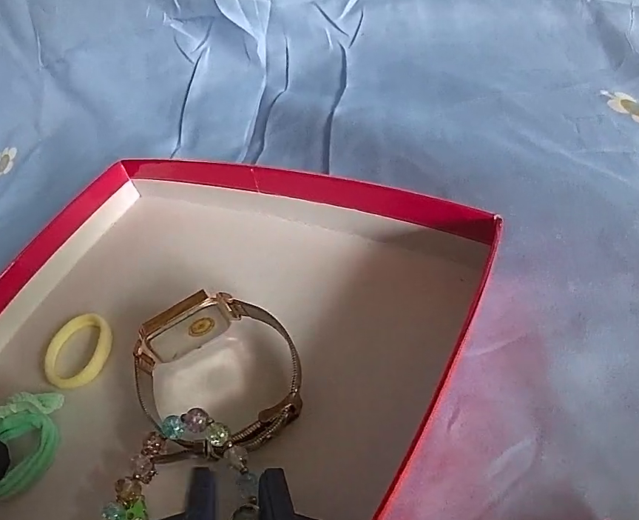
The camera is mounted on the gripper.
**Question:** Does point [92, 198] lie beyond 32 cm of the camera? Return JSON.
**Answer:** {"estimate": false}

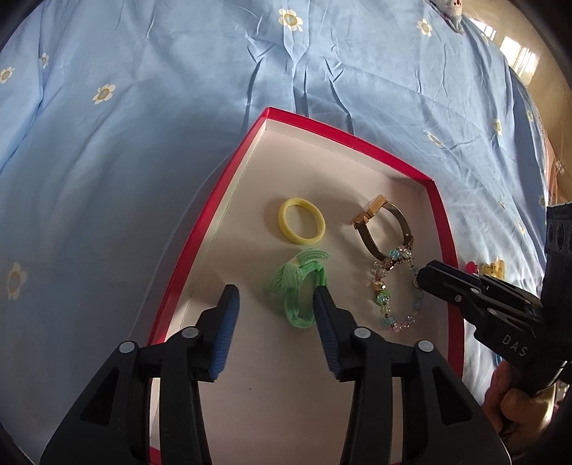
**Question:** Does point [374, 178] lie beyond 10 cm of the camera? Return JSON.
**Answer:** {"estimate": true}

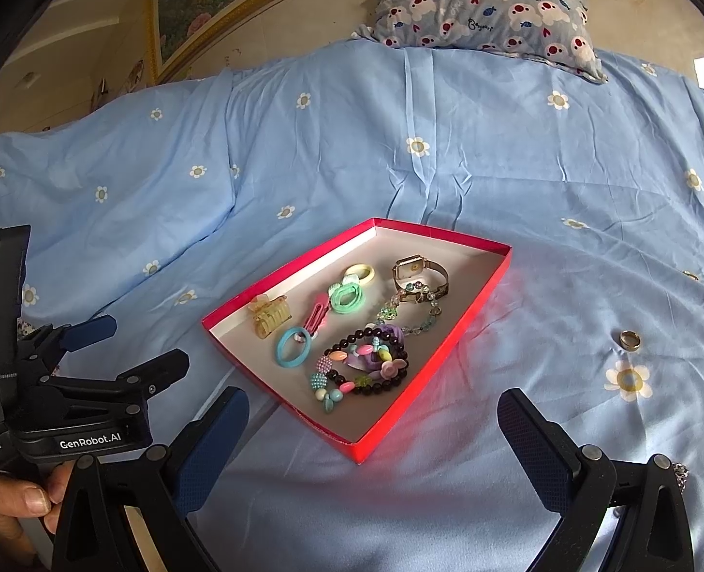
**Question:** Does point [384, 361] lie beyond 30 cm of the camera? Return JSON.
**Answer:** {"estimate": false}

